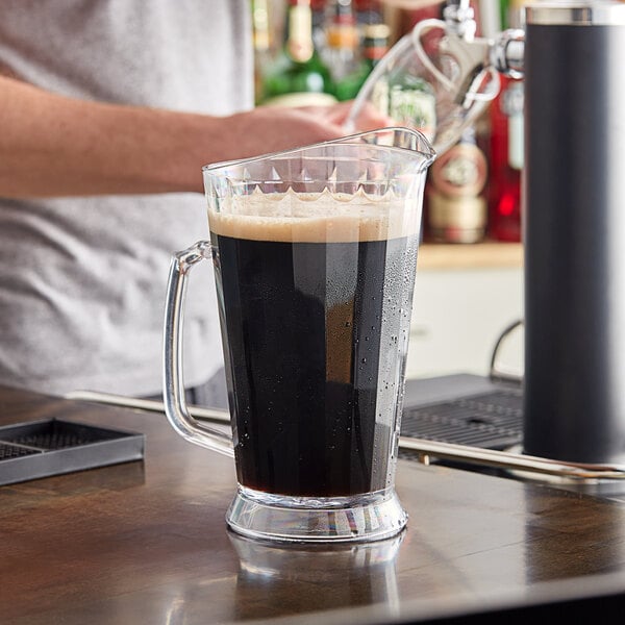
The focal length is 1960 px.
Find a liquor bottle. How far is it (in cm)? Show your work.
Location: (458, 194)
Edges: (452, 242), (469, 127)
Apparent span = √((469 − 452)² + (242 − 127)²) = 116 px
Physical span ≈ 14.3 cm
Distance from the camera = focal length × physical span ÷ apparent span = 1960 × 14.3 ÷ 116 = 241.6 cm
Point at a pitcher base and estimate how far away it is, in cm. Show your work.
Location: (316, 516)
Edges: (226, 516), (407, 518)
Apparent span = √((407 − 226)² + (518 − 516)²) = 181 px
Physical span ≈ 10.2 cm
Distance from the camera = focal length × physical span ÷ apparent span = 1960 × 10.2 ÷ 181 = 110.5 cm
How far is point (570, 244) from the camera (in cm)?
124.9
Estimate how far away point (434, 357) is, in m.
2.497
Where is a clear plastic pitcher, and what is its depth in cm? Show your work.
Location: (308, 331)
Edges: (299, 541), (321, 144)
Apparent span = √((321 − 299)² + (541 − 144)²) = 398 px
Physical span ≈ 22.4 cm
Distance from the camera = focal length × physical span ÷ apparent span = 1960 × 22.4 ÷ 398 = 110.3 cm
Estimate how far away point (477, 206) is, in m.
2.436
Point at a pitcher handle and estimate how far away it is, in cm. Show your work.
Location: (176, 353)
Edges: (176, 253), (191, 441)
Apparent span = √((191 − 176)² + (441 − 253)²) = 189 px
Physical span ≈ 11.1 cm
Distance from the camera = focal length × physical span ÷ apparent span = 1960 × 11.1 ÷ 189 = 115.1 cm
